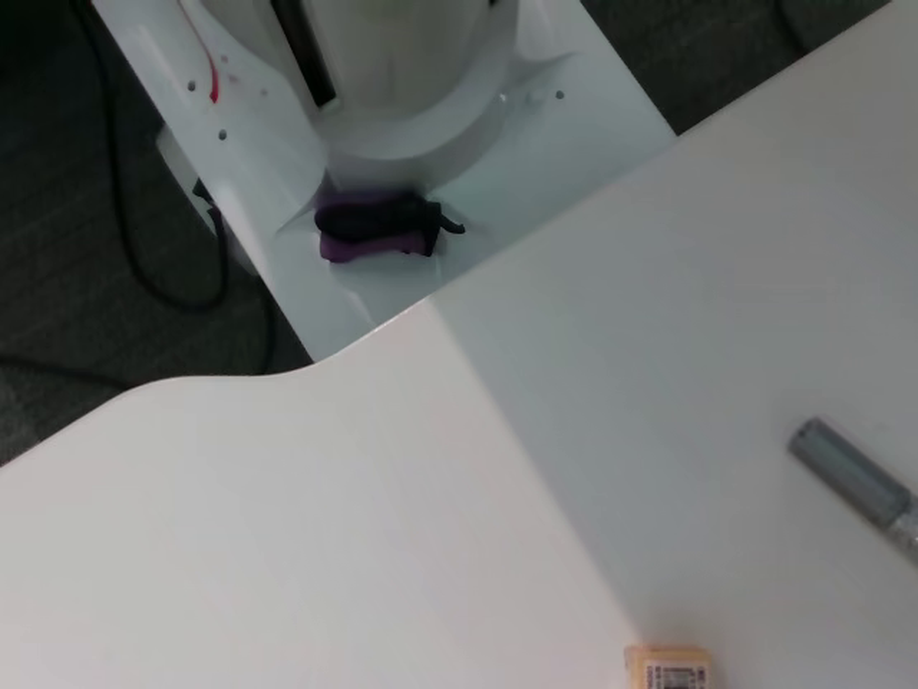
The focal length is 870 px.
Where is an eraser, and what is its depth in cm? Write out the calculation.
Pixel: (667, 668)
Opposite edges: (626, 666), (712, 666)
Apparent size = 712 - 626 = 86 px
True size ~ 2.3 cm
Distance from the camera = focal length * true size / apparent size = 870 * 2.3 / 86 = 23.3 cm
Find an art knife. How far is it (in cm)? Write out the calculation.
Pixel: (859, 487)
Opposite edges: (850, 504), (882, 468)
Apparent size = sqrt((882 - 850)**2 + (504 - 468)**2) = 48 px
True size ~ 1.4 cm
Distance from the camera = focal length * true size / apparent size = 870 * 1.4 / 48 = 25.4 cm
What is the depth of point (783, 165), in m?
0.275
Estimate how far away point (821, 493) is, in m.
0.256
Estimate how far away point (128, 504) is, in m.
0.260
